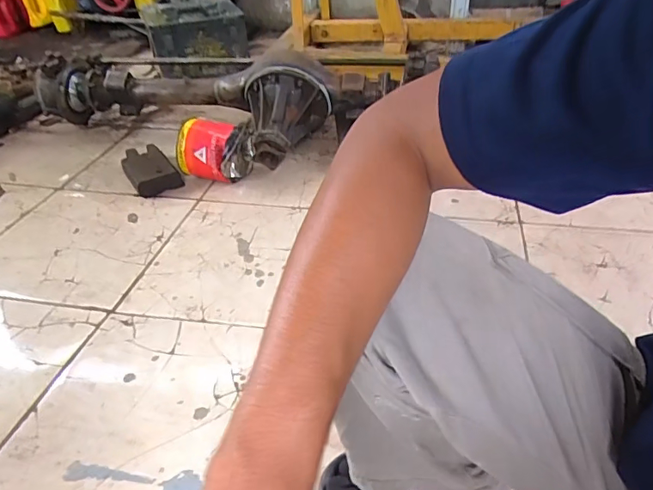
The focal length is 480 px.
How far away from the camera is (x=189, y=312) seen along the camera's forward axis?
95.8 cm

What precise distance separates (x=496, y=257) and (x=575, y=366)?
10.3 cm

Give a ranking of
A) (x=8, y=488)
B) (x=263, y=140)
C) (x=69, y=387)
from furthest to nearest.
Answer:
(x=263, y=140)
(x=69, y=387)
(x=8, y=488)

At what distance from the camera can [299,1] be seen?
2045 mm

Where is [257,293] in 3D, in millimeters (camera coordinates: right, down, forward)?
(-139, 99, 995)

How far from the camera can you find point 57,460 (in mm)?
727

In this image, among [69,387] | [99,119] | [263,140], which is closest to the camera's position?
[69,387]

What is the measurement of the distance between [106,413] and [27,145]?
1.089 metres

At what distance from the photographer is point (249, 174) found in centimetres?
138.0

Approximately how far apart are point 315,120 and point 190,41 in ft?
2.268

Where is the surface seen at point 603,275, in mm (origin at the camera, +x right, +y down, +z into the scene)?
(578, 64, 962)

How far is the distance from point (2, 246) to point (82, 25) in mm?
1494

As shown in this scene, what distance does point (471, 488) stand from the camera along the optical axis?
473 millimetres

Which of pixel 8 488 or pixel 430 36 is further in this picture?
pixel 430 36

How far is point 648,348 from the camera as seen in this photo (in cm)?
39.6

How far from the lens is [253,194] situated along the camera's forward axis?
1.287 meters

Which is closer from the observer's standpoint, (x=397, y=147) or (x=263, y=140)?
(x=397, y=147)

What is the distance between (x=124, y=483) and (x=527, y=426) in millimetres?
581

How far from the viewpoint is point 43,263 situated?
1.099 m

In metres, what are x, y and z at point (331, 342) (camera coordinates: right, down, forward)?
(0.003, 0.052, 0.259)

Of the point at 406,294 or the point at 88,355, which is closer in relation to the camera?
the point at 406,294

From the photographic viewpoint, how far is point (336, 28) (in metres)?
1.980

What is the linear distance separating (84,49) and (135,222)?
1382 millimetres
